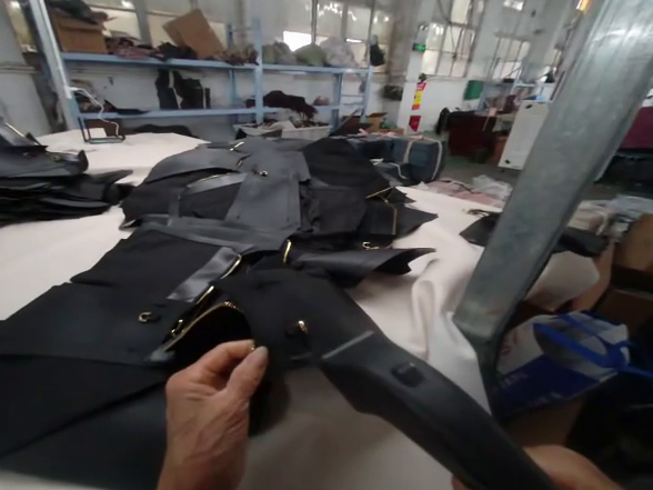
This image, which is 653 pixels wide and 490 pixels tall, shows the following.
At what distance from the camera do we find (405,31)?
515.3 cm

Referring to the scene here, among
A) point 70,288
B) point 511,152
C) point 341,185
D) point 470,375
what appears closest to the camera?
point 511,152

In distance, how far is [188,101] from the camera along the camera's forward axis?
3.645 meters

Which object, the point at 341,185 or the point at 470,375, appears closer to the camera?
the point at 470,375

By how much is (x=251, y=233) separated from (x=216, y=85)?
4039 mm

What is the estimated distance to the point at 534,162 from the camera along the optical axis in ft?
1.106

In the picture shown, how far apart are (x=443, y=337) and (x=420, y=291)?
91mm

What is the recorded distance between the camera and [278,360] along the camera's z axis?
0.893ft

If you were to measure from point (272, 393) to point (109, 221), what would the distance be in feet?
2.344

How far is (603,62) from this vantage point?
270mm

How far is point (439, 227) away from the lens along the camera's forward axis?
80.2 centimetres

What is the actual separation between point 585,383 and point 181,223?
0.909 m

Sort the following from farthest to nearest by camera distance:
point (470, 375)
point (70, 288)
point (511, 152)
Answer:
point (70, 288), point (470, 375), point (511, 152)

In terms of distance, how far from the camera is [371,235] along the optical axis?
0.730 m

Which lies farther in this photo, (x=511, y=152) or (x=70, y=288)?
(x=70, y=288)

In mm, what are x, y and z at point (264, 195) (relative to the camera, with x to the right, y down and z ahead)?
(-133, -141, 714)

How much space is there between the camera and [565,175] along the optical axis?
12.79 inches

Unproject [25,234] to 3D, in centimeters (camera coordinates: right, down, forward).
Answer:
(-67.6, -3.2, 71.5)

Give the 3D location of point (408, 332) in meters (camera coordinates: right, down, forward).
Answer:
(0.107, 0.151, 0.484)

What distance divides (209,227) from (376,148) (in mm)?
1747

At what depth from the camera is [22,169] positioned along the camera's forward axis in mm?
834

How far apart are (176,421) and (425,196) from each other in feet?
3.097

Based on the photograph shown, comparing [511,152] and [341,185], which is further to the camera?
[341,185]
